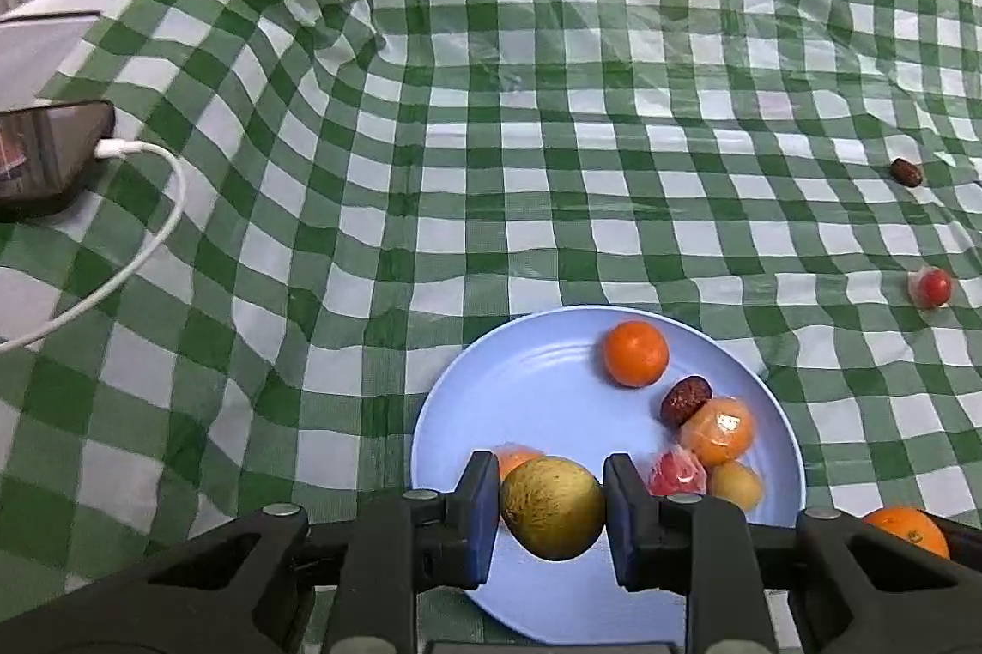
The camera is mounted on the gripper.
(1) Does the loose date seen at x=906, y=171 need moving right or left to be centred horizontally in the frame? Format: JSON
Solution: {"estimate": "left"}
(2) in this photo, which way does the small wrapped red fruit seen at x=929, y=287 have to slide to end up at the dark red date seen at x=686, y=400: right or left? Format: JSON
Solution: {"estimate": "left"}
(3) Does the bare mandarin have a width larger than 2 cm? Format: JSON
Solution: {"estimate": true}
